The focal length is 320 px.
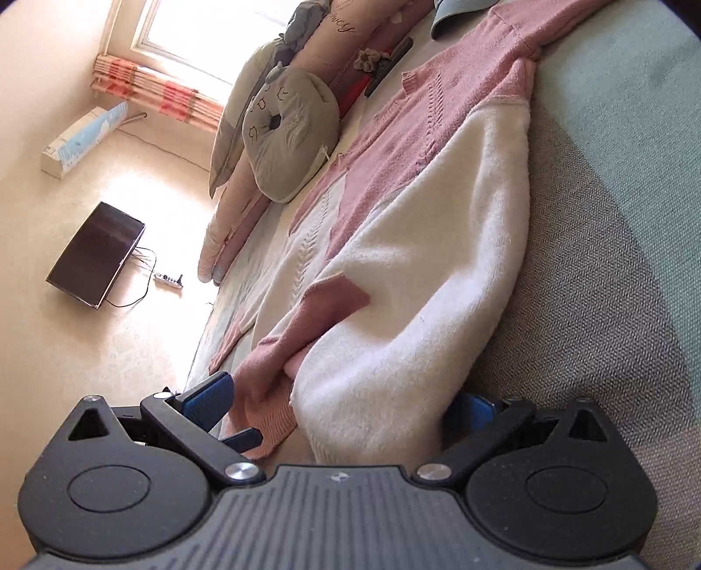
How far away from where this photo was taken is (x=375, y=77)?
22.89 inches

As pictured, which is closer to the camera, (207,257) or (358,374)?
(358,374)

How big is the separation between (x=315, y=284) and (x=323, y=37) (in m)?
0.732

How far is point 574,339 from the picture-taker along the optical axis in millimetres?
102

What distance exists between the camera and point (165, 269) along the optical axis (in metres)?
2.039

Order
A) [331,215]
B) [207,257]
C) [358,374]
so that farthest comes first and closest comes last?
1. [207,257]
2. [331,215]
3. [358,374]

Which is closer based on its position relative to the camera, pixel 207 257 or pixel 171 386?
pixel 207 257

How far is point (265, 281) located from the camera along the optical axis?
0.595 m

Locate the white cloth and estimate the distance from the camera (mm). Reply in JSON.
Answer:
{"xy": [416, 263], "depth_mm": 190}

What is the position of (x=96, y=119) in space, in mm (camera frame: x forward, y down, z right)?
(1810, -1497, -2001)

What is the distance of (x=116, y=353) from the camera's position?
1636 millimetres

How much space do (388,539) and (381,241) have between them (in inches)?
7.51

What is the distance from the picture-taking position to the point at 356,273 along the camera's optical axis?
0.221 meters

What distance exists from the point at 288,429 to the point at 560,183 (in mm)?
279

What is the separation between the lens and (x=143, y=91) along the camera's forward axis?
2085 millimetres

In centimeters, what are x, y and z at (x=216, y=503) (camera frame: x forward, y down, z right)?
(4.7, 3.6, -2.2)

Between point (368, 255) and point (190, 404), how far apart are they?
0.152m

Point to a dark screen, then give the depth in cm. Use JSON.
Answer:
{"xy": [97, 254], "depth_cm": 165.1}

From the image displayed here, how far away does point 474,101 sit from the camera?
0.199 m
